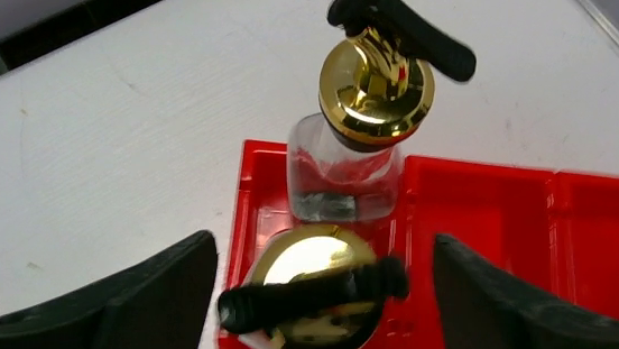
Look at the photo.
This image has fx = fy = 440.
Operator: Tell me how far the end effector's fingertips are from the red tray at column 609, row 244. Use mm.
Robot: 369
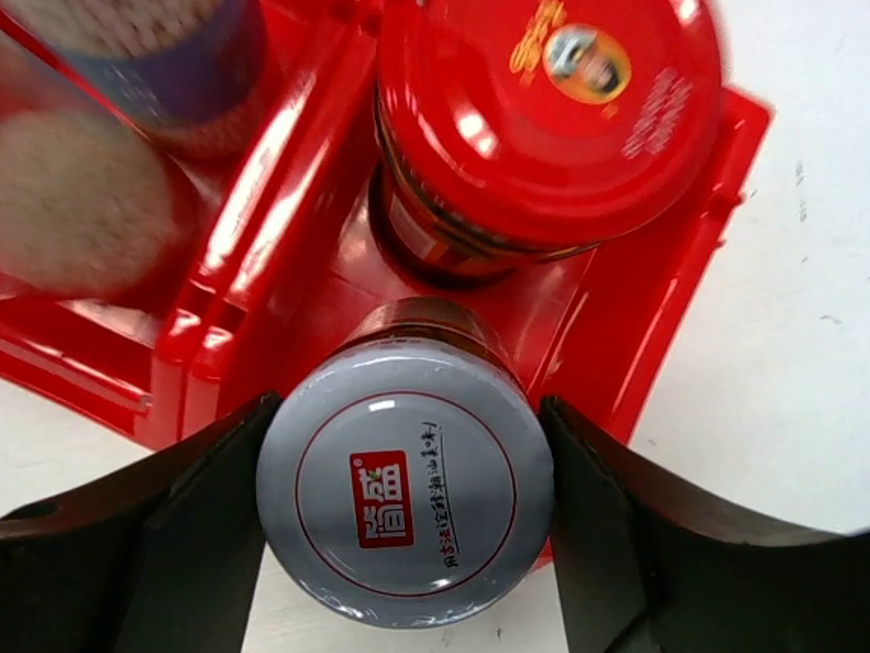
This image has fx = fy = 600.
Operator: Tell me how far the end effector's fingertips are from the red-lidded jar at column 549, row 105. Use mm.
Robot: 78
